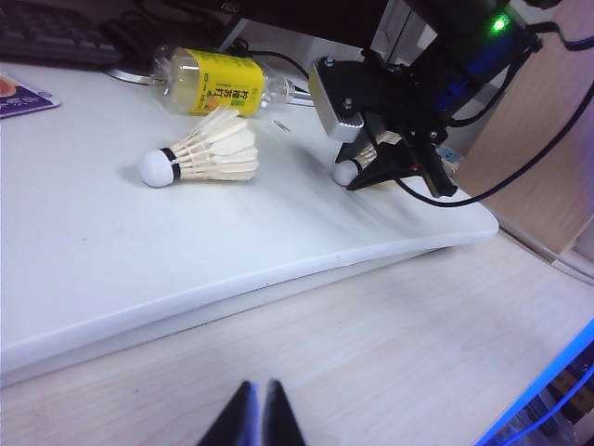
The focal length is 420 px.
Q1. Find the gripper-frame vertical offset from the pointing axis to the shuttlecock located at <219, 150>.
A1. 2.9 cm down

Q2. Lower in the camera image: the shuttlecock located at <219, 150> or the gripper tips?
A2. The gripper tips

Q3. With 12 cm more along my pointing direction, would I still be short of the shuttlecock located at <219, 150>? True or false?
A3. True

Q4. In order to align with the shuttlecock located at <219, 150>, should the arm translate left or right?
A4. Left

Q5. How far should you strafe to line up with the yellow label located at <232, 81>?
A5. 7.2 cm to the left

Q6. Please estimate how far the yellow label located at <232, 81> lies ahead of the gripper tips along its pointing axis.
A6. Approx. 40.1 cm

